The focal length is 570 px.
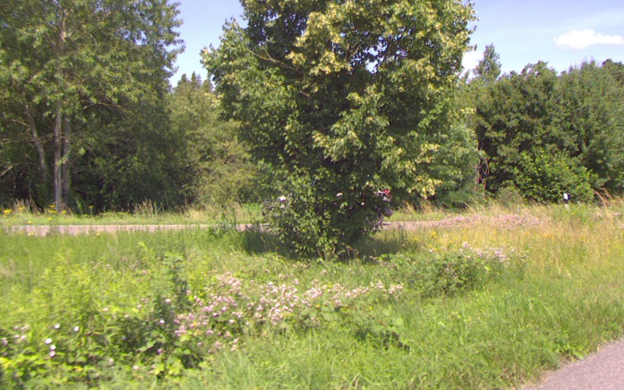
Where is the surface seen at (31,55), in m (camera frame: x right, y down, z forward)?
(-13.26, -6.35, 25.88)

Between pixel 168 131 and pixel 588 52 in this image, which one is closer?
pixel 168 131

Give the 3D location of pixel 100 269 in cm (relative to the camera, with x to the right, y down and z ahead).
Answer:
(-345, 116, 911)

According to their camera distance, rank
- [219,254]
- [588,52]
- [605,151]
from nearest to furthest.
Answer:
1. [219,254]
2. [605,151]
3. [588,52]

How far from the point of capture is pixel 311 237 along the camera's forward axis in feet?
31.0

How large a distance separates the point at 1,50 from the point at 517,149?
28512 millimetres

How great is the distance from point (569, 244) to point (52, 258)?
865 cm

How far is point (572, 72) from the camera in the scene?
37861mm

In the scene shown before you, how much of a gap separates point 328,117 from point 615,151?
102 feet

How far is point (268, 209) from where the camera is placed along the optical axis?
972 centimetres

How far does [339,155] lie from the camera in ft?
28.3

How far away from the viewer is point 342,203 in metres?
9.09

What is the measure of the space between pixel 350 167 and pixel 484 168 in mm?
32046

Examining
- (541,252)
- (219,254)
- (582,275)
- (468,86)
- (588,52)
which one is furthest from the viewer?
(468,86)

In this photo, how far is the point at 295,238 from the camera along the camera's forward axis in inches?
387

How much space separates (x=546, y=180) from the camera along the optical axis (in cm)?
3411

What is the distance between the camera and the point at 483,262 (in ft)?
25.2

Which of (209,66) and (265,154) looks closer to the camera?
(209,66)

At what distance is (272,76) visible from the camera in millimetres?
9639

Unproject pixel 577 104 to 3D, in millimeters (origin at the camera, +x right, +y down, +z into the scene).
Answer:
(16645, -5490, 36696)

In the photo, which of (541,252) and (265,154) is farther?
(265,154)

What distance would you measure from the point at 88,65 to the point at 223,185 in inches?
366

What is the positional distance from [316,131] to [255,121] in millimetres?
1268
